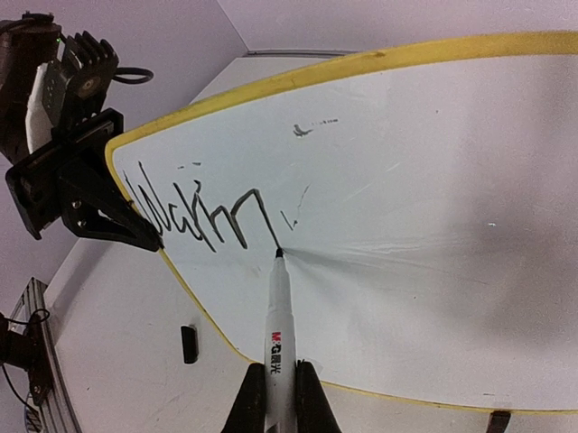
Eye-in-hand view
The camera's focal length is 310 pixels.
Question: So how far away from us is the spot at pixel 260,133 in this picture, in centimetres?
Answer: Looks like 10.9 cm.

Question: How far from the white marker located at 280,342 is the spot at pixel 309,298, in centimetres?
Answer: Roughly 6.5 cm in a straight line.

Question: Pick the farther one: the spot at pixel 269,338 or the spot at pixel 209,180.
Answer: The spot at pixel 209,180, by depth.

